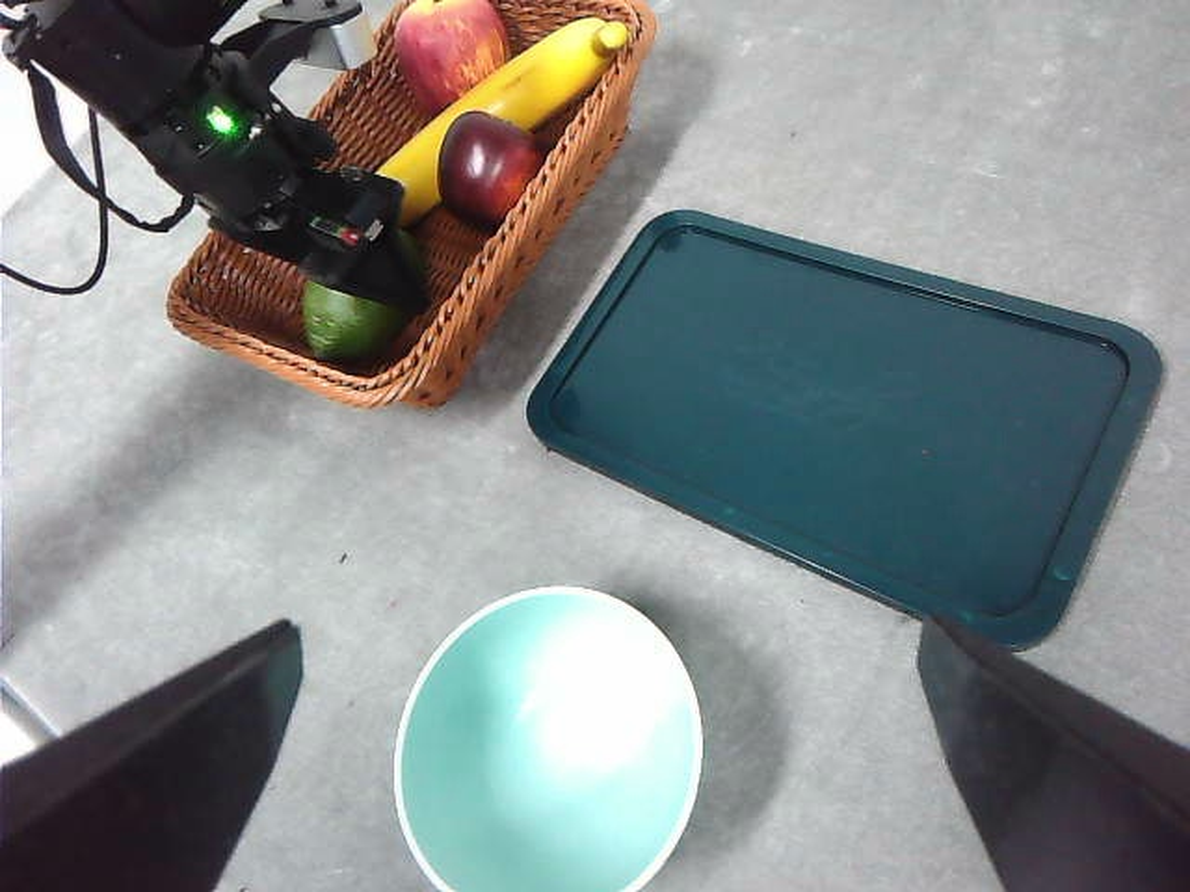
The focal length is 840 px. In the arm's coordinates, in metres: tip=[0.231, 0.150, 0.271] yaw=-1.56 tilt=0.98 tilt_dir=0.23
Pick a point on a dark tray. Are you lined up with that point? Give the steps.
Dark tray: pixel (846, 409)
Going straight down, the gripper lands at: (808, 861)
Error right in the image ≈ 0.043 m
Error up in the image ≈ 0.192 m
Image right, in the arm's axes = (cos(yaw), sin(yaw)) = (cos(-1.56), sin(-1.56)) = (0.011, -1.000)
Image up, in the arm's axes = (-sin(yaw), cos(yaw)) = (1.000, 0.011)
Move = error right * image right + error up * image up = 0.043 * (0.011, -1.000) + 0.192 * (1.000, 0.011) = (0.192, -0.041) m
New position = tip + move = (0.231, 0.150) + (0.192, -0.041) = (0.423, 0.109) m
Distance to move = sqrt(0.192^2 + (-0.041)^2) = 0.196 m
Lined up (within 0.02 m)? 0.196 >= 0.02, so no
